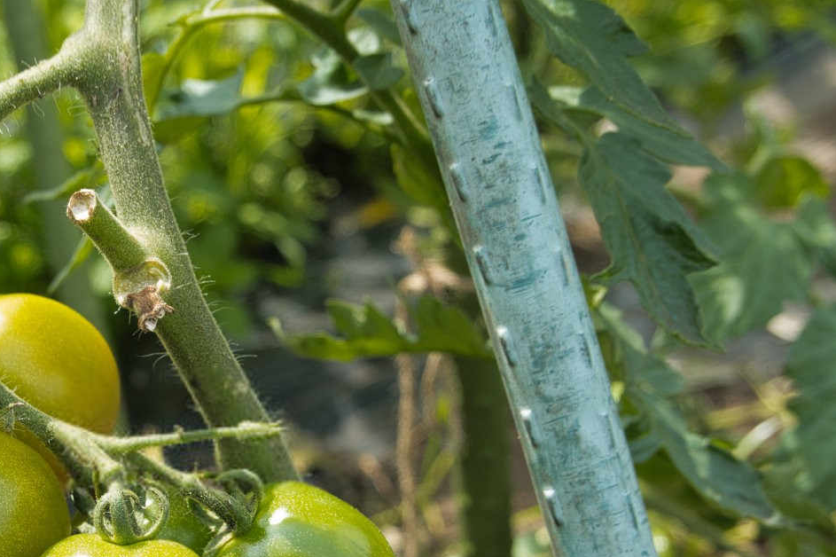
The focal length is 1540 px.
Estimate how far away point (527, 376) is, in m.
0.297
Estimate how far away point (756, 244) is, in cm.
49.7
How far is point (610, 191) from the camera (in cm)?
31.6
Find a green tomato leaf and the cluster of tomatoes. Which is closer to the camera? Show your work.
Green tomato leaf: at (678, 434), depth ≈ 36.5 cm
Cluster of tomatoes: at (11, 489), depth ≈ 28.0 cm
Compare the depths: 28.0 < 36.5
Closer: cluster of tomatoes
